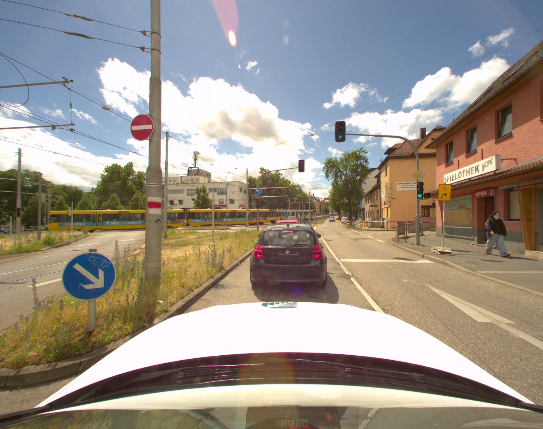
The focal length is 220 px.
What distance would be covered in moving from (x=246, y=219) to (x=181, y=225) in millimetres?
13209

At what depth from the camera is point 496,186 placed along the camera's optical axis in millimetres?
9508

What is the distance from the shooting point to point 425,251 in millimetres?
8928

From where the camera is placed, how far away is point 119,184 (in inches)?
2702

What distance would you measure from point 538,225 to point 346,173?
3183cm

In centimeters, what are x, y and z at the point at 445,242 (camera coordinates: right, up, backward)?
(965, -154, -1204)

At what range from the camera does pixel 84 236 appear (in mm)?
20121

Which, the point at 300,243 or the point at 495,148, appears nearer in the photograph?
the point at 300,243

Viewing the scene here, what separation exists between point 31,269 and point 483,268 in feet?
45.1

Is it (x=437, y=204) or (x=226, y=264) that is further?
(x=437, y=204)

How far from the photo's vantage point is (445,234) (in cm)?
1388

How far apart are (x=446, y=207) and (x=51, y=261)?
20.4 meters

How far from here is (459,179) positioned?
434 inches

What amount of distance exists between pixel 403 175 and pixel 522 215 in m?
19.4

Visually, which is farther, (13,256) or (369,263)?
(13,256)

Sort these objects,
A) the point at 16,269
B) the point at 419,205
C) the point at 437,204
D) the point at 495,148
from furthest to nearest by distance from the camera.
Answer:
the point at 419,205, the point at 437,204, the point at 495,148, the point at 16,269

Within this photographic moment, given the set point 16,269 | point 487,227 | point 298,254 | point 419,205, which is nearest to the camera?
point 298,254

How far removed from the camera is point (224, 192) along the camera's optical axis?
234 feet

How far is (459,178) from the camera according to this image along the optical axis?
10992mm

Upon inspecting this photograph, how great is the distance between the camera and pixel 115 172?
227ft

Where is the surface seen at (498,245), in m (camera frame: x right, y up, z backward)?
(8.30, -1.12, -7.89)

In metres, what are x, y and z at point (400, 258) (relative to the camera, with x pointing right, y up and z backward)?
(4.88, -1.63, -8.23)

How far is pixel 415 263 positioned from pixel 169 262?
7847mm
